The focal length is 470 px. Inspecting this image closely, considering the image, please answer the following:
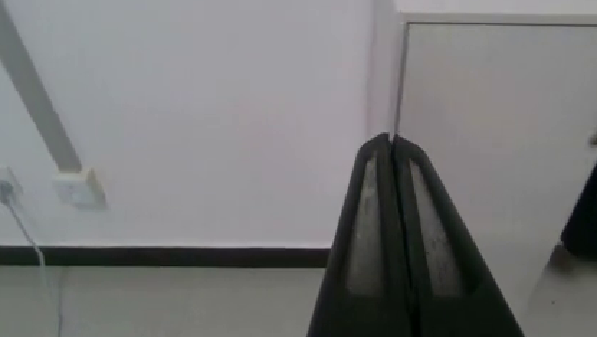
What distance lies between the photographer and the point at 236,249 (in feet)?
3.43

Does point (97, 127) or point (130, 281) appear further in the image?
point (130, 281)

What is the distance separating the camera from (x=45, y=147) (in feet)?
2.89

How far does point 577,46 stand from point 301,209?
640 mm

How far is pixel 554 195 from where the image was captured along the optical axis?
0.52 meters

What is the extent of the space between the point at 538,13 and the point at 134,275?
98.0cm

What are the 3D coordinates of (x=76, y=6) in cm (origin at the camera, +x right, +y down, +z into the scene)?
(-30.9, -22.8, 70.1)

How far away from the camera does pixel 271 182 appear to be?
91.0cm

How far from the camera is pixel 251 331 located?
976mm

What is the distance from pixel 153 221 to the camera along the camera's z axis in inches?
39.61

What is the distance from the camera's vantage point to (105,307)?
1.04 metres

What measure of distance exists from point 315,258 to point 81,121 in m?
0.53

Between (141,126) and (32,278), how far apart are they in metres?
0.52

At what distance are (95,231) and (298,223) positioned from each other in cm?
42.5

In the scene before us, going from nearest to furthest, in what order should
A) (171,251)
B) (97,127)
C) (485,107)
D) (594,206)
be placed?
(485,107)
(594,206)
(97,127)
(171,251)

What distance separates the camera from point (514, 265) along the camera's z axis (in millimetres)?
626

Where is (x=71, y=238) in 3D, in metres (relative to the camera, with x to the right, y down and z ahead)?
(-0.480, 0.149, 1.061)

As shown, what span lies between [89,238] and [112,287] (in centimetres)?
11.9

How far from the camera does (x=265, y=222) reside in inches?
39.02

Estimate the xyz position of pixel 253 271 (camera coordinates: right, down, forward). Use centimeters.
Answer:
(-9.7, 23.1, 107.6)

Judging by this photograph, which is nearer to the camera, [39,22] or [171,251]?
[39,22]

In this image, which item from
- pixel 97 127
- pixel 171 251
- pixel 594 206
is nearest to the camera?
pixel 594 206

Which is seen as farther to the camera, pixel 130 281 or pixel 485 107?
pixel 130 281
